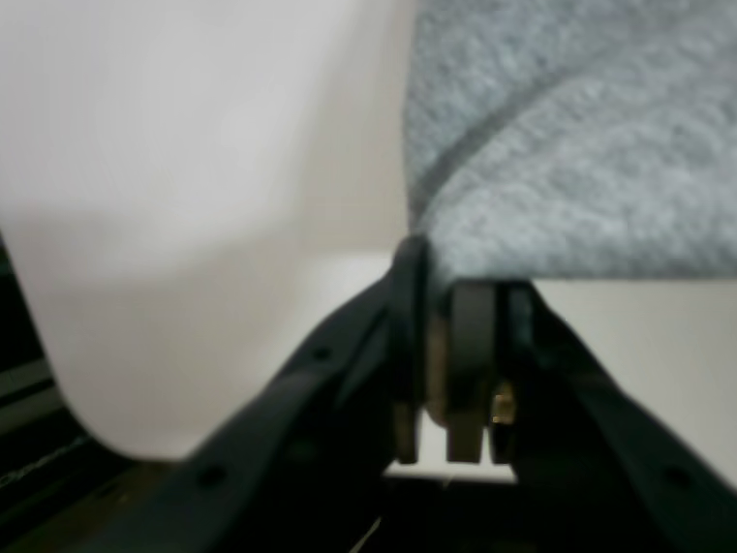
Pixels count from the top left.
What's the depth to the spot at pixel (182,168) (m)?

0.241 m

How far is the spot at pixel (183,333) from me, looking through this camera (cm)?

26.4 cm

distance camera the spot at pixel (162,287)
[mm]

265 mm

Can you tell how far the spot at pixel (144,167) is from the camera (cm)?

25.3 cm

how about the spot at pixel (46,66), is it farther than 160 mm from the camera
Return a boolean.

True

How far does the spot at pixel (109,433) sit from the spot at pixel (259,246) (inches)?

6.4 in

